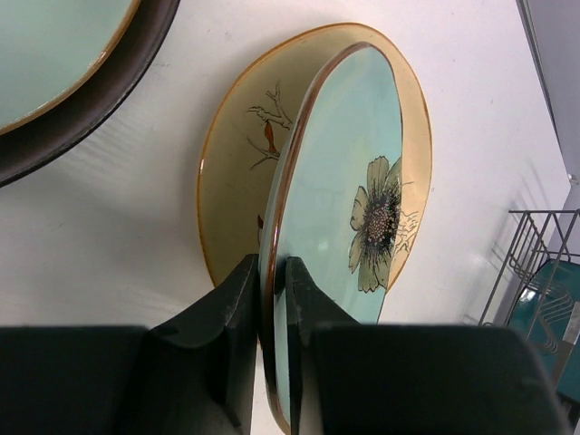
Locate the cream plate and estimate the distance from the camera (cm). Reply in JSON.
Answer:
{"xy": [231, 154], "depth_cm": 17.8}

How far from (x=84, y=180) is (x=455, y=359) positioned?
6.28 inches

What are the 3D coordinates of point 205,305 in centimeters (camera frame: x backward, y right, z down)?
(-9.1, -2.1, 2.1)

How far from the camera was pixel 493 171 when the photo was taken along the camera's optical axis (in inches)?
16.66

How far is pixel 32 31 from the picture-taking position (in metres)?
0.110

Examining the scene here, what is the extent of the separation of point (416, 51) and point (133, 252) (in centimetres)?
25.1

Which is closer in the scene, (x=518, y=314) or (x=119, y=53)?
(x=119, y=53)

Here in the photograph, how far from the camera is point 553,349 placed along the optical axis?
470 mm

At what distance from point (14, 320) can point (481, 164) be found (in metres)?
0.431

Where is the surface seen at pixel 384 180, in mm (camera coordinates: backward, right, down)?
(-246, 68, -30)

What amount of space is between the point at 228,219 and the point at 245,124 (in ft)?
0.159

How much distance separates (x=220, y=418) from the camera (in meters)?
0.070

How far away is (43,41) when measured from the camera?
111 millimetres

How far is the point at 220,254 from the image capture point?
0.595 ft

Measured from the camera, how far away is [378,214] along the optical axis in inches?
9.77

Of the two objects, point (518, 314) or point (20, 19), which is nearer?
point (20, 19)

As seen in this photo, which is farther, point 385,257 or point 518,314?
point 518,314

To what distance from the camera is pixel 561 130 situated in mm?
594
